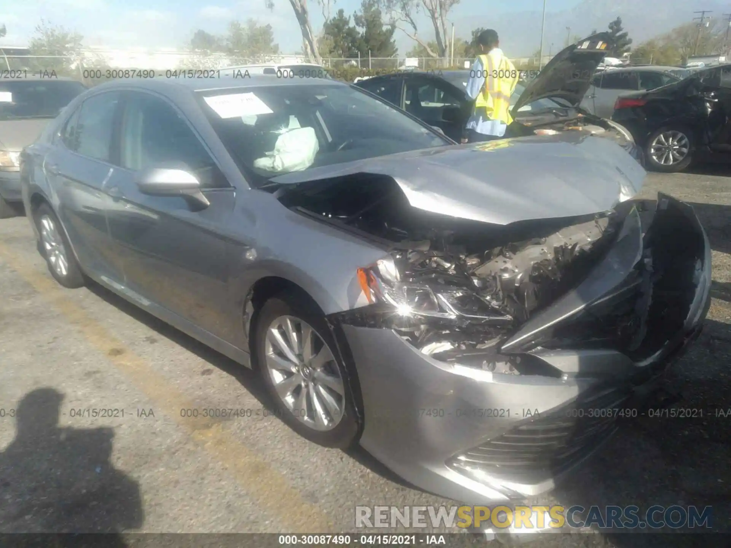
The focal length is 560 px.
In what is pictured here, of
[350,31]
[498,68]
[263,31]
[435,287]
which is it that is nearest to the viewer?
[435,287]

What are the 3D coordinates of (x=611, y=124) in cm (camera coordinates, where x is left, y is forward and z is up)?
(-303, 696, 185)

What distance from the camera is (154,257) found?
10.6 ft

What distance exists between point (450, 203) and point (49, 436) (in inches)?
91.6

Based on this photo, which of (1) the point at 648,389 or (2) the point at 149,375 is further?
(2) the point at 149,375

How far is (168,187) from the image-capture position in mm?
2727

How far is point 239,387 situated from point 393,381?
4.69 ft

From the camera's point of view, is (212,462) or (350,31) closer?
(212,462)

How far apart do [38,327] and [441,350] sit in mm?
3355

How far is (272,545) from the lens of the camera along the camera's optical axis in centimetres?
217

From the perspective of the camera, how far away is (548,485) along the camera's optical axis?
2152 mm

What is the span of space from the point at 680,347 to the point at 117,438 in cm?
265

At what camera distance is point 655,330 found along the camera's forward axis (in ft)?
7.73

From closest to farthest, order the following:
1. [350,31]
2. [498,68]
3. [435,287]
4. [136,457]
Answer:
[435,287] → [136,457] → [498,68] → [350,31]

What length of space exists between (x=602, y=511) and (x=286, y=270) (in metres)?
1.63

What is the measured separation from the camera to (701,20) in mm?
54906

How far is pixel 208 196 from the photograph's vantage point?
283 centimetres

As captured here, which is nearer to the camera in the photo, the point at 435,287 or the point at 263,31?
the point at 435,287

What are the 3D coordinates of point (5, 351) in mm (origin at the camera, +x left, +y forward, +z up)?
(2404, 3768, -518)

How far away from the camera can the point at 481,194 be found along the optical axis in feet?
7.50

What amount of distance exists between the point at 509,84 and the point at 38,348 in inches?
194

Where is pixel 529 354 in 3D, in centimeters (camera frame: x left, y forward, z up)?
(-60, 207, -30)

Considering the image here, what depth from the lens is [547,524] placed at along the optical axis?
2223 mm
